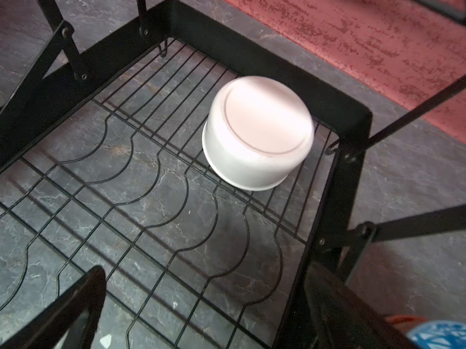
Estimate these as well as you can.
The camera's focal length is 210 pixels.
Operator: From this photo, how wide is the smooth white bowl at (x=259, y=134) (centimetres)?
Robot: Side to side, the width of the smooth white bowl at (x=259, y=134) is about 10.9 cm.
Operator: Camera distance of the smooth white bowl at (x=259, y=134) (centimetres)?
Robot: The distance between the lens and the smooth white bowl at (x=259, y=134) is 18.5 cm.
